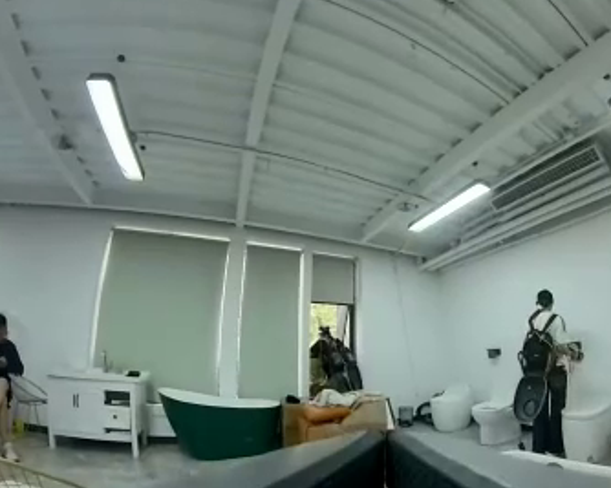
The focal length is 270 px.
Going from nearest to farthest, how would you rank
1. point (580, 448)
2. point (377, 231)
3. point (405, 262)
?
1. point (580, 448)
2. point (377, 231)
3. point (405, 262)

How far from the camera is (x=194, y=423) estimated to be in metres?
2.175

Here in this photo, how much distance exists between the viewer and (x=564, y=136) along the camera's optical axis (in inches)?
65.51

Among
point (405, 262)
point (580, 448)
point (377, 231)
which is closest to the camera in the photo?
point (580, 448)

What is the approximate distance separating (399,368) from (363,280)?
54.14 inches

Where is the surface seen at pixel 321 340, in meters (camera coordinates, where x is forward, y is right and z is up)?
(3.355, 0.166, -1.215)

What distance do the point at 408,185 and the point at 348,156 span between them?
74.1cm

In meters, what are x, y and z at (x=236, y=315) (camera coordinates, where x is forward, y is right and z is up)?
(3.327, -0.849, -0.837)

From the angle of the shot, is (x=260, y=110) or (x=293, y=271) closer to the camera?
(x=260, y=110)

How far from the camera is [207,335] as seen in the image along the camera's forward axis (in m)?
3.199

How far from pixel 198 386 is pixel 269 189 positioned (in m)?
2.375

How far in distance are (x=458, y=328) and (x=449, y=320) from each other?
0.222 m

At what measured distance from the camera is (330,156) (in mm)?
2542

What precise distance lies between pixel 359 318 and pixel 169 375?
2480 mm

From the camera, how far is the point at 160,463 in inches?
77.88

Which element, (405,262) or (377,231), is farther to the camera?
(405,262)

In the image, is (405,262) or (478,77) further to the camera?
(405,262)

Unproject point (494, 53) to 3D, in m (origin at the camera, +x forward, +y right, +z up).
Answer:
(1.353, 1.077, 1.268)

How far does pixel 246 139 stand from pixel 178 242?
1862 millimetres

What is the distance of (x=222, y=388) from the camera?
9.781 ft

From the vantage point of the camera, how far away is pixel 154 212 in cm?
330.4

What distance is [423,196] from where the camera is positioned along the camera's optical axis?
2.551 meters

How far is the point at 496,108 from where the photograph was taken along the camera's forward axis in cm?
170.9
